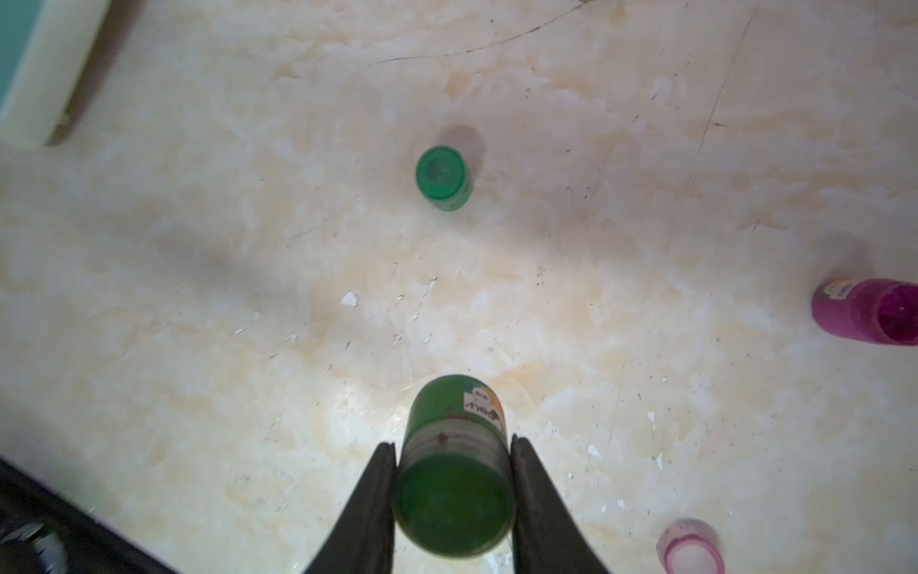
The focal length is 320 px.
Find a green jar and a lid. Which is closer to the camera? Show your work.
Green jar: at (454, 505), depth ≈ 8.0 cm
Lid: at (438, 174), depth ≈ 19.9 cm
Comparison: 8.0 < 19.9
Answer: green jar
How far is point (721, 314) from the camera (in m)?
0.20
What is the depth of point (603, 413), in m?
0.22
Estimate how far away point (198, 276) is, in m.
0.27
